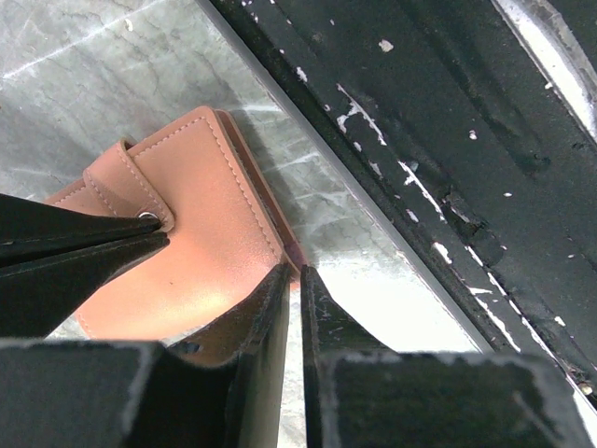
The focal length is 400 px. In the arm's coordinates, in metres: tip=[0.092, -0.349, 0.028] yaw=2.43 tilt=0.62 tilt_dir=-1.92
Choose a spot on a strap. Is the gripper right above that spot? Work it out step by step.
Strap: pixel (116, 179)
Spot straight below the gripper: (307, 256)
Gap right in the image ≈ -0.069 m
Gap up in the image ≈ 0.033 m
Image right, in the arm's axes = (cos(yaw), sin(yaw)) = (cos(2.43), sin(2.43)) = (-0.757, 0.653)
Image up, in the arm's axes = (-sin(yaw), cos(yaw)) = (-0.653, -0.757)
Move = gap right × image right + gap up × image up = -0.069 × (-0.757, 0.653) + 0.033 × (-0.653, -0.757) = (0.031, -0.070) m
Goal = tip + move = (0.092, -0.349) + (0.031, -0.070) = (0.123, -0.419) m
Length of the move = √(0.031² + (-0.070)²) = 0.077 m
Lined up (within 0.02 m)? 0.077 ≥ 0.02, so no
